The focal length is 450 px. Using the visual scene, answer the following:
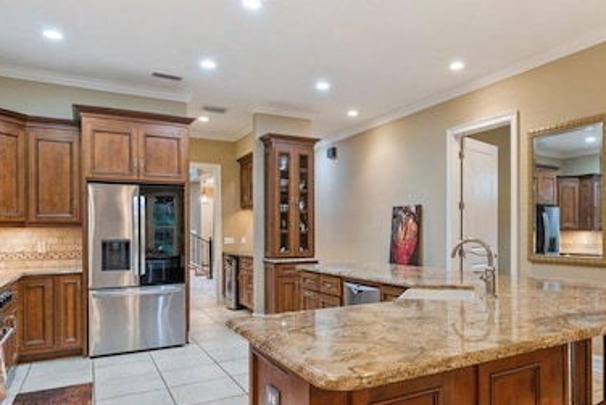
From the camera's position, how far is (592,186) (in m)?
3.46

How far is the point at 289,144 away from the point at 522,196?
3.15 meters

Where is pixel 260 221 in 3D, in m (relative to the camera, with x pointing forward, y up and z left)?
(6.06, -0.27, 0.51)

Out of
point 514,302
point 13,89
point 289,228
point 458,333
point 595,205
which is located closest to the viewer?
point 458,333

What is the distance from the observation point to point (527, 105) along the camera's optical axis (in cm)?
407

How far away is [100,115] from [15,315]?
2009mm

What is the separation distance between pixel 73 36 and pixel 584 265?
4.73m

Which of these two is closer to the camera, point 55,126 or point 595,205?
point 595,205

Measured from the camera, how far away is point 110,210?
15.9 feet

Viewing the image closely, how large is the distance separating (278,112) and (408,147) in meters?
1.84

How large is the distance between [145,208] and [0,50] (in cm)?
181

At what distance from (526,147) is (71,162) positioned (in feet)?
14.9

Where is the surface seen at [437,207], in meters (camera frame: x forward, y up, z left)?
(5.26, -0.06, -1.67)

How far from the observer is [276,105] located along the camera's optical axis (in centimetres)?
613

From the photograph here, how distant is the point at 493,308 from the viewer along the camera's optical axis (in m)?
1.83

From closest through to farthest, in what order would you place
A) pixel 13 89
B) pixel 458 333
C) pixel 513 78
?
pixel 458 333
pixel 513 78
pixel 13 89

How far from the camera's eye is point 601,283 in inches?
130

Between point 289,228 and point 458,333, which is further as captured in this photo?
point 289,228

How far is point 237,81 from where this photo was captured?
519cm

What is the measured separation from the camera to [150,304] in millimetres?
4901

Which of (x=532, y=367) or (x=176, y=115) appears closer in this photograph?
(x=532, y=367)

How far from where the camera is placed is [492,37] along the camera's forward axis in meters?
3.70

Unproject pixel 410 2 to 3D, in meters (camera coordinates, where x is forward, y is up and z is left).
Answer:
(3.25, 1.45, -0.80)
